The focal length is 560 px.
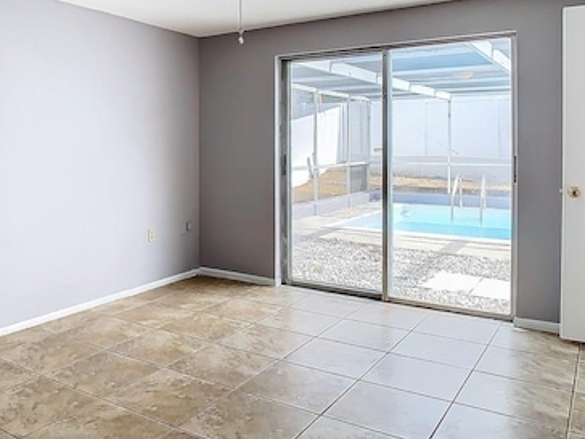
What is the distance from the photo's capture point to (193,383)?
10.3 feet

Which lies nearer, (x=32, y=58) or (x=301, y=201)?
(x=32, y=58)

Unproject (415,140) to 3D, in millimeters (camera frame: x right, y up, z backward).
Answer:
(987, 659, -4799)

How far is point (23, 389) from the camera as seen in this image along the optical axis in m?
2.92

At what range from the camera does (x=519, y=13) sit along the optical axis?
13.6 ft

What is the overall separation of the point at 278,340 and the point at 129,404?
126cm

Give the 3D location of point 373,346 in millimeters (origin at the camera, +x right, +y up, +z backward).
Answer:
(492, -793, -3835)

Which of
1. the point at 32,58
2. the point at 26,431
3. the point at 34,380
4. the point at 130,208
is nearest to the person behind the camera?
the point at 26,431

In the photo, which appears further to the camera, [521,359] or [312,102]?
[312,102]

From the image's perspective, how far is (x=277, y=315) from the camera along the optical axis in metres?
4.40

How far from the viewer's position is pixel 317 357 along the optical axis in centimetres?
359

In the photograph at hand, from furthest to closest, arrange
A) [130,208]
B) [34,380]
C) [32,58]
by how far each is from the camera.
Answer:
[130,208], [32,58], [34,380]

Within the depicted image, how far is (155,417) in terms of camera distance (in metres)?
2.73

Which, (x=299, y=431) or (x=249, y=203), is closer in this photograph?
(x=299, y=431)

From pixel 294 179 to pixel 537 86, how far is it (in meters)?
2.11

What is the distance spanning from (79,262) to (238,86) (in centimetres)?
220

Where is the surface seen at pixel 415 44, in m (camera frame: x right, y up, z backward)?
(0.96, 1.39, -4.54)

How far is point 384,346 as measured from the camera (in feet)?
12.6

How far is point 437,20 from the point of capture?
174 inches

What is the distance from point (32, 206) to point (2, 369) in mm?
1188

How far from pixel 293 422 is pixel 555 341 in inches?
84.4

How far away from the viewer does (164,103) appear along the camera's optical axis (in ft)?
16.4

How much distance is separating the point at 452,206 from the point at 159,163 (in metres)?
2.51
